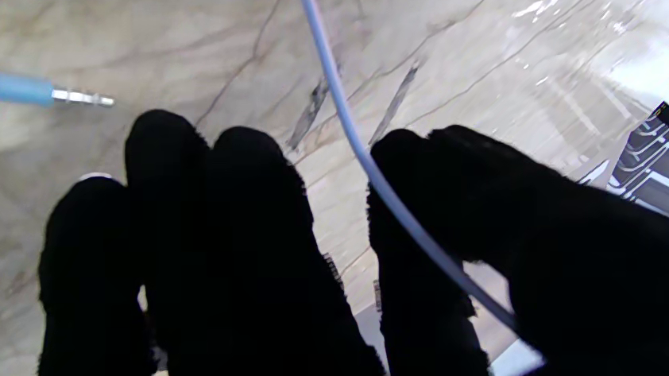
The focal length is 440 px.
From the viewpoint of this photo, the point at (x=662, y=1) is 36.1 centimeters away.
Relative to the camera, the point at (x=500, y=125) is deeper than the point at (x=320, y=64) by 17.3 centimeters.
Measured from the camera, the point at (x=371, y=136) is 21.8 centimeters away.
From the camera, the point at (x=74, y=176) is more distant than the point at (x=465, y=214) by 5.1 centimeters.
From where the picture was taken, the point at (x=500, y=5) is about 20.5 centimeters away.
